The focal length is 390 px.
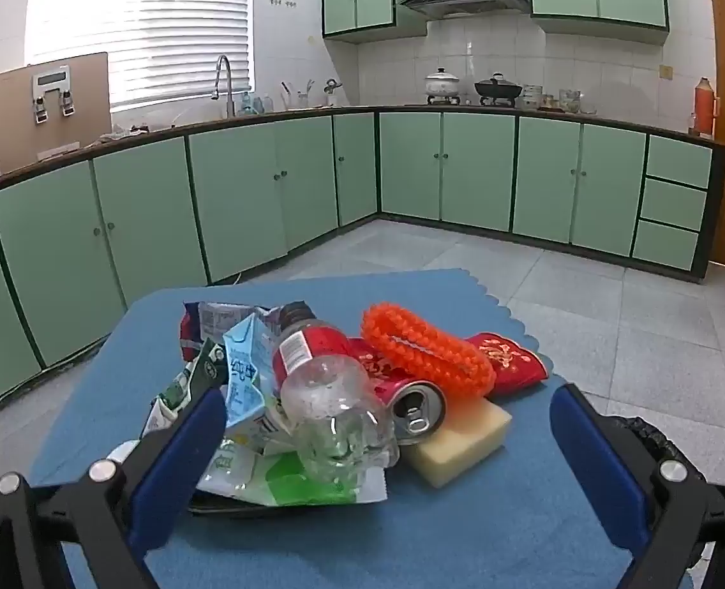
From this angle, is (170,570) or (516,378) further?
(516,378)

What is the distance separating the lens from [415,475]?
29.8 cm

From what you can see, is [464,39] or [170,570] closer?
[170,570]

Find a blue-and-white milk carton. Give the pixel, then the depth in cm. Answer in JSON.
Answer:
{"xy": [246, 372], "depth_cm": 26.8}

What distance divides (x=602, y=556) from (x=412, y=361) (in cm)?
21.9

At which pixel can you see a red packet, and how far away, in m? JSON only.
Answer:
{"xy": [505, 362], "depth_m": 0.363}

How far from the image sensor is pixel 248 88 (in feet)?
7.173

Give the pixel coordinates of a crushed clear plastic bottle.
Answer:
(332, 410)

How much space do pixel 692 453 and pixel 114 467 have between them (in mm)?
1247

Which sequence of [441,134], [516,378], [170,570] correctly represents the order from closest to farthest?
[170,570]
[516,378]
[441,134]

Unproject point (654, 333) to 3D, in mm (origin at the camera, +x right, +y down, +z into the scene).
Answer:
(1179, 170, 1269)

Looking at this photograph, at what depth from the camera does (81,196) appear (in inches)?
45.34

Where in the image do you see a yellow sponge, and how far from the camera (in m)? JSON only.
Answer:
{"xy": [461, 439], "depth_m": 0.286}

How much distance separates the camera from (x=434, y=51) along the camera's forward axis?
2.489 meters

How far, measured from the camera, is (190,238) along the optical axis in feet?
5.264

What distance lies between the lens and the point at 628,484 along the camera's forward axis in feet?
0.200

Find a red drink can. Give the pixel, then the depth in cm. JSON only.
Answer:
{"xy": [416, 405], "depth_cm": 27.9}

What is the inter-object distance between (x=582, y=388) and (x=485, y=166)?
4.895 feet

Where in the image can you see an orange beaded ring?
(424, 351)

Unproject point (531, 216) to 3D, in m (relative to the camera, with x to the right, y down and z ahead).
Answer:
(0.971, -0.446, 2.080)

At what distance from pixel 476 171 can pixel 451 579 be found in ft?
7.410

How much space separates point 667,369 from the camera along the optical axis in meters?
1.072

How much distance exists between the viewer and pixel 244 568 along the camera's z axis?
8.74 inches
